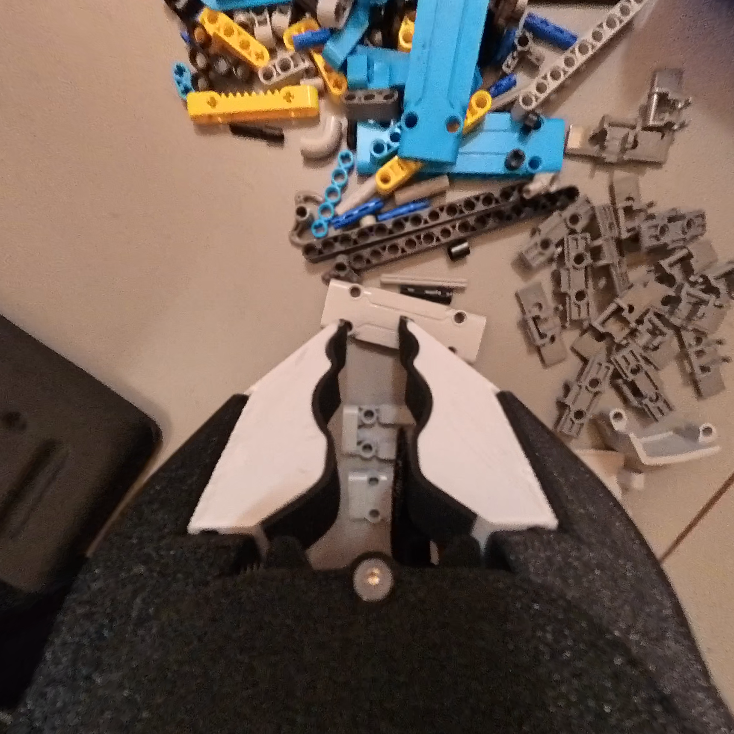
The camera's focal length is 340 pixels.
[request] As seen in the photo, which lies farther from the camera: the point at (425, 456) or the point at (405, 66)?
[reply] the point at (405, 66)
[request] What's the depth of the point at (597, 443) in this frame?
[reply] 0.166 metres
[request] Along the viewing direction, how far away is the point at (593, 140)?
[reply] 0.148 metres
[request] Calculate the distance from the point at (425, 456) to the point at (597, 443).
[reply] 0.136 metres
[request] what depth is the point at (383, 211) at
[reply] 0.152 metres
